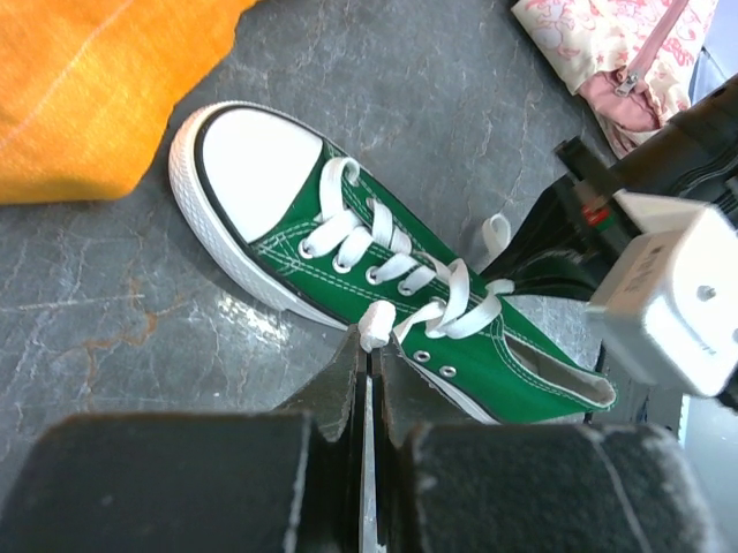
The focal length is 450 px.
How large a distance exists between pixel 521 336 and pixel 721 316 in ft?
0.413

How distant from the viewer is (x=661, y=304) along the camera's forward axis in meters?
0.132

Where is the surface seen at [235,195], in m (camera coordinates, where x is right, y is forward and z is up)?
(-0.060, 0.195, 0.036)

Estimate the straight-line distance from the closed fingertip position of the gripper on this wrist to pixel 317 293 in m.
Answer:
0.069

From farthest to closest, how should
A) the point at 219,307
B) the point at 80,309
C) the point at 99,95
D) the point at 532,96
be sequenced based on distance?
the point at 532,96
the point at 219,307
the point at 80,309
the point at 99,95

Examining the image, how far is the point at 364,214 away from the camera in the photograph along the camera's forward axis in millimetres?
219

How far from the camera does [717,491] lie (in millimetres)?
417

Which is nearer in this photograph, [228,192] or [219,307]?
[228,192]

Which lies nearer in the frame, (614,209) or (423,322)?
(614,209)

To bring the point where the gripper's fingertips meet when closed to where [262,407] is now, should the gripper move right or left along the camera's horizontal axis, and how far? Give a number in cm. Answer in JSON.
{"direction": "left", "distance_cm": 5.5}

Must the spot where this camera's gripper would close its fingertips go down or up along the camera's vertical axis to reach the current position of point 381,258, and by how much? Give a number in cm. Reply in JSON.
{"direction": "up", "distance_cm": 2.8}

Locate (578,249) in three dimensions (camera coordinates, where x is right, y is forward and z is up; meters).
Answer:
(0.094, 0.208, 0.013)

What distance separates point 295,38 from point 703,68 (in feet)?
1.996

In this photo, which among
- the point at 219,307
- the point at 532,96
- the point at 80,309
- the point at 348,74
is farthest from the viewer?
the point at 532,96

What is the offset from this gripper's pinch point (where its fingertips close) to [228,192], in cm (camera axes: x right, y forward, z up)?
(-6.2, 4.5, 5.5)

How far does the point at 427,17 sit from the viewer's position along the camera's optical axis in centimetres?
34.3

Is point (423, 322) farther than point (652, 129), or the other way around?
point (652, 129)

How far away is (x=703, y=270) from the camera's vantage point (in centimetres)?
13.3

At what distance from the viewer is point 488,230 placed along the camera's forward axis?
32.7 centimetres

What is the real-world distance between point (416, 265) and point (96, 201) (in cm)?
15.0

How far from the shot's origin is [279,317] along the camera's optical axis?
0.238 metres

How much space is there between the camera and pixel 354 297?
216 mm

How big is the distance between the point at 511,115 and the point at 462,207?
11.0cm

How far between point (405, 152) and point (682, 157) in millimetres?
162

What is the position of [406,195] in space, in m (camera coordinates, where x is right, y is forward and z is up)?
(0.020, 0.299, 0.055)

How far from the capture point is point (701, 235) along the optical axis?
0.136m

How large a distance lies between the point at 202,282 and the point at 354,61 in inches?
7.06
